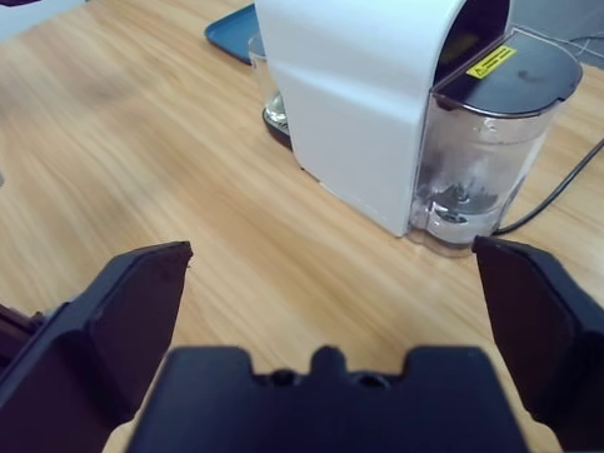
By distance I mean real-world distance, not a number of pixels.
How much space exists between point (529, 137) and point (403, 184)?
105mm

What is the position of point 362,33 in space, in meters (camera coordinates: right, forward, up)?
(0.043, 0.276, 0.137)

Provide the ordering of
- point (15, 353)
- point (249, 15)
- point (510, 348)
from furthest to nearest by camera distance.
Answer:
1. point (249, 15)
2. point (15, 353)
3. point (510, 348)

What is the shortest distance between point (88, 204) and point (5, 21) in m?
0.67

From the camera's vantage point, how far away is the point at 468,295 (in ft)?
1.09

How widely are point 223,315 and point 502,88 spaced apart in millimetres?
294

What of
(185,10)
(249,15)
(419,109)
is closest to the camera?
(419,109)

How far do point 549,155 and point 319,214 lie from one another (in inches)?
11.02

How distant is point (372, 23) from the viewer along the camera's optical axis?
267 mm

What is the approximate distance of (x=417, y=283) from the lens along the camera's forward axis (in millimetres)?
348

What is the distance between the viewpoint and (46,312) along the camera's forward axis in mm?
386

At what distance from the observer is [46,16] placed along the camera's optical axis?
894 millimetres

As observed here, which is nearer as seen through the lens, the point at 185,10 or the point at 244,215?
the point at 244,215

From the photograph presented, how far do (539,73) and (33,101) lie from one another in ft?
2.38

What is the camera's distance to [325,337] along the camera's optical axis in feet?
1.07

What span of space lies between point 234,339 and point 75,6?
93.0 centimetres

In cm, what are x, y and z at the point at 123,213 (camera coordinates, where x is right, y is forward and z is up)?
(-21.2, 46.1, 1.4)

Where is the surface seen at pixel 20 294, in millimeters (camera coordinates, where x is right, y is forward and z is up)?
(-297, 406, -73)

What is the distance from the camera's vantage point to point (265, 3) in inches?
13.47

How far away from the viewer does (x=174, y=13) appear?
31.15 inches

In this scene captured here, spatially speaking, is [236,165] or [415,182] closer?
[415,182]

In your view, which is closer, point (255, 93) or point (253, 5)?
point (255, 93)

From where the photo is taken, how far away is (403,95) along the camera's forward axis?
0.27m
